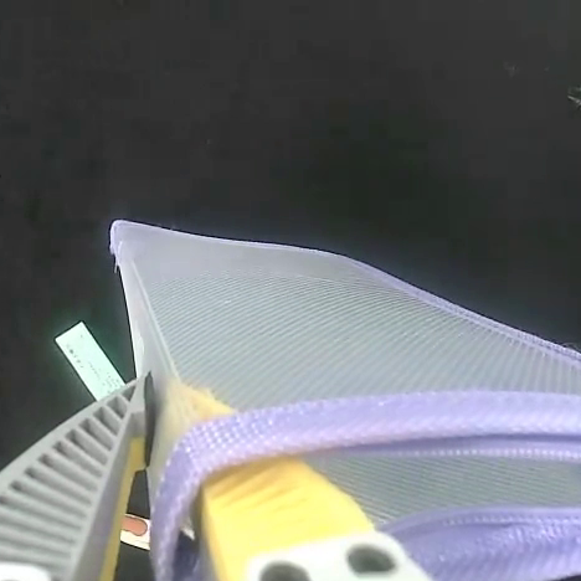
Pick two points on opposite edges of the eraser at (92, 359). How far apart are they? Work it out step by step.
Actual size ≈ 1.8 cm
Edge pixels: (74, 371), (103, 352)
Apparent size = √((103 − 74)² + (371 − 352)²) = 35 px
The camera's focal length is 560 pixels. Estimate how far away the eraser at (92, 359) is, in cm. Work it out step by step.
Depth = focal length × actual size ÷ apparent size = 560 × 1.8 ÷ 35 = 28.8 cm
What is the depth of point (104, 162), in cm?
31.1
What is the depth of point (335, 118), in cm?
33.8
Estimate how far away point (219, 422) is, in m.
0.10
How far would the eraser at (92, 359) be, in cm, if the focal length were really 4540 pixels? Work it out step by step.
Depth = focal length × actual size ÷ apparent size = 4540 × 1.8 ÷ 35 = 233.5 cm
